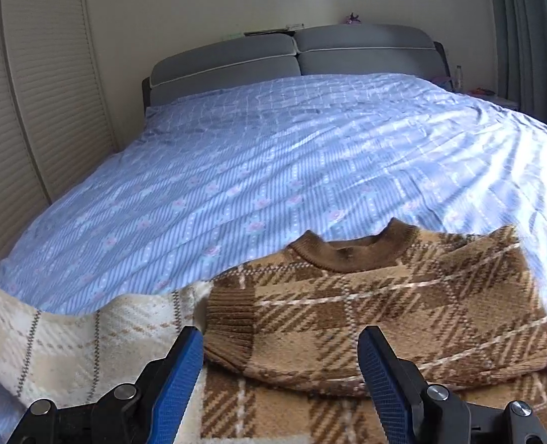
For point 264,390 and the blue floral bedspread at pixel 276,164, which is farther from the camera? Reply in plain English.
It would be the blue floral bedspread at pixel 276,164.
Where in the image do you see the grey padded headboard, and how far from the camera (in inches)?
296,53, 64 in
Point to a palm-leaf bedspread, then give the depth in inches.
I can't find the palm-leaf bedspread in this picture.
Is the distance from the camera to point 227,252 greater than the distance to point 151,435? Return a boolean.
True
